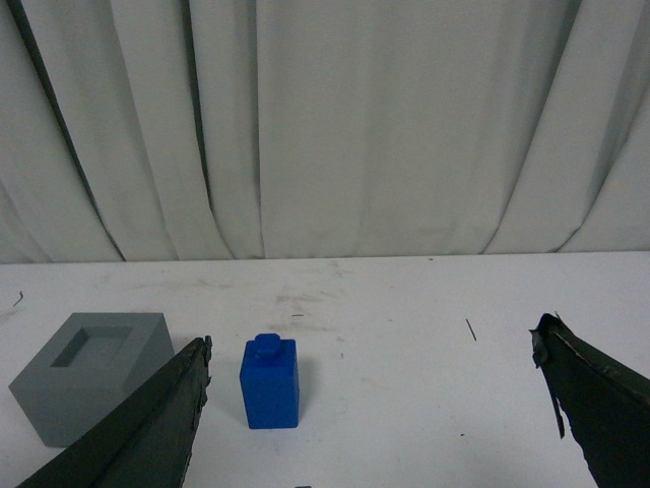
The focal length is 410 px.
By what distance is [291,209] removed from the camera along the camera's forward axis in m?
0.554

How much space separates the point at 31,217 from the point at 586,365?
66.3 cm

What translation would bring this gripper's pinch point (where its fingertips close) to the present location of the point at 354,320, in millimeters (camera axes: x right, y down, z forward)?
(28, 66, 398)

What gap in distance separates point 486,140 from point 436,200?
10.0cm

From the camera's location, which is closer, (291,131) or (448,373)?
(448,373)

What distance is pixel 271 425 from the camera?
367 mm

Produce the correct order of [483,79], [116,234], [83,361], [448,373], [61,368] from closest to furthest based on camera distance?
[61,368], [83,361], [448,373], [483,79], [116,234]

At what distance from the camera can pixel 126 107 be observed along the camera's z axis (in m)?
0.467

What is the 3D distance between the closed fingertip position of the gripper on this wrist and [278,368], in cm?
25.2

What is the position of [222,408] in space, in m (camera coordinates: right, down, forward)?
(-0.100, 0.155, 0.391)

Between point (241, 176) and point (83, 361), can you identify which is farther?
point (241, 176)

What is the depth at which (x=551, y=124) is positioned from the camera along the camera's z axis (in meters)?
0.480

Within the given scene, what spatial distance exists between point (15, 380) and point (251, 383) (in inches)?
7.32

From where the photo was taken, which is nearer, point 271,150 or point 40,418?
point 40,418

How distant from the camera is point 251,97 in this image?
459mm

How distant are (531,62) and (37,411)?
1.956 feet

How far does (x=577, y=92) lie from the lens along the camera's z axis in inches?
18.01

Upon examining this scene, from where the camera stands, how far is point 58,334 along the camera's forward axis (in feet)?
1.183

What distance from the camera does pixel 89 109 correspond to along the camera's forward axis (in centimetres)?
46.2

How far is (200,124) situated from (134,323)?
24.1cm

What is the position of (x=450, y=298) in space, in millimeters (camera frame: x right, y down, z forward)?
(165, 65, 533)

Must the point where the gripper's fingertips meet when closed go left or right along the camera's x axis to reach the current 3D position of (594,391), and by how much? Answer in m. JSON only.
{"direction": "right", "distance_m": 0.047}

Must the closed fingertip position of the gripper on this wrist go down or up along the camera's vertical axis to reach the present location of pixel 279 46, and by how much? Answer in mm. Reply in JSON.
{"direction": "up", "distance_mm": 237}

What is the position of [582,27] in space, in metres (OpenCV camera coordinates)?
(0.267, -0.229, 0.416)

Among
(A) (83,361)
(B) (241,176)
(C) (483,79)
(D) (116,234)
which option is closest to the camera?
(A) (83,361)

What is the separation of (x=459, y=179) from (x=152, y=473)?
1.707 feet

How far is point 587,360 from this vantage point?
0.082 m
